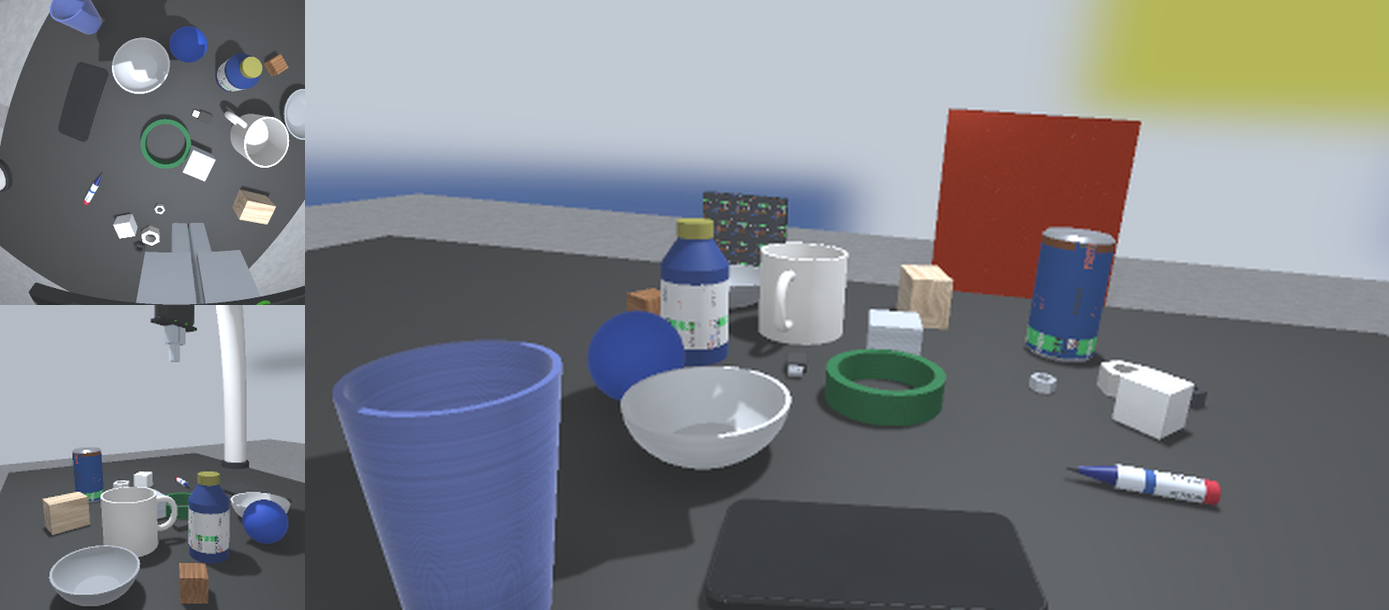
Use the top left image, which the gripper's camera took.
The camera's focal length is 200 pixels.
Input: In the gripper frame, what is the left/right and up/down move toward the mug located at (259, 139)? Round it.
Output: 17 cm to the right, 1 cm up.
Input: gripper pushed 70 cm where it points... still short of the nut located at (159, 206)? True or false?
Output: False.
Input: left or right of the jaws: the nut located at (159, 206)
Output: Left.
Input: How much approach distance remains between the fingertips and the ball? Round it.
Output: ~22 cm.
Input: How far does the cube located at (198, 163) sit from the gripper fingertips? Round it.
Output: ~25 cm.
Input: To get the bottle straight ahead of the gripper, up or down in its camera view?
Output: Up.
